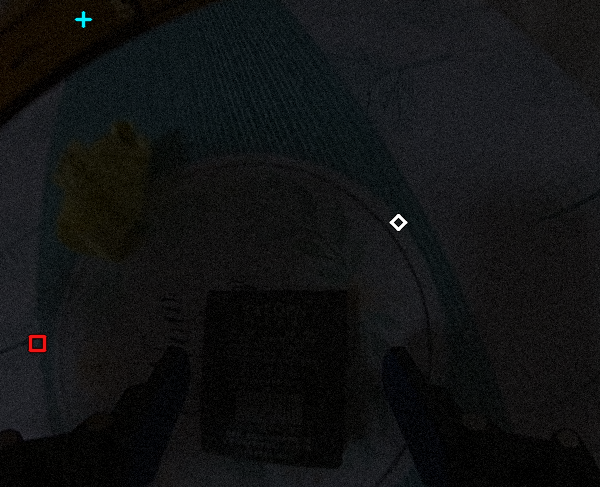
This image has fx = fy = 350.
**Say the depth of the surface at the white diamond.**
Its depth is about 6.3 inches.

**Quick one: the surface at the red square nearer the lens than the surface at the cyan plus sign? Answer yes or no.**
Yes

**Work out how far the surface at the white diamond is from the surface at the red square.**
I'd say 8.6 inches.

